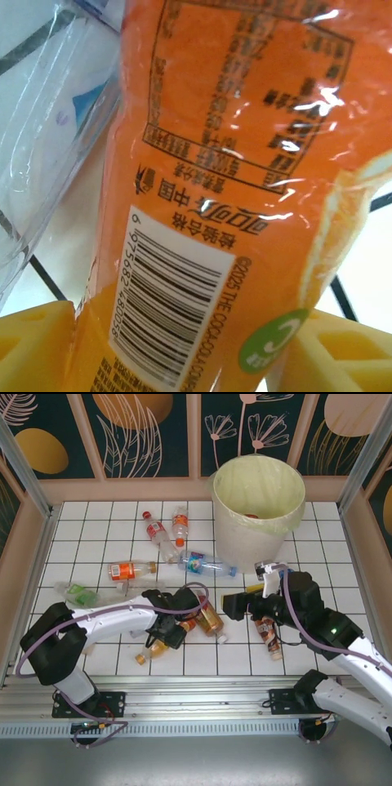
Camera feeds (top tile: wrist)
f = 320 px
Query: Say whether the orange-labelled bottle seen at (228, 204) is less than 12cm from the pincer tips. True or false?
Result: true
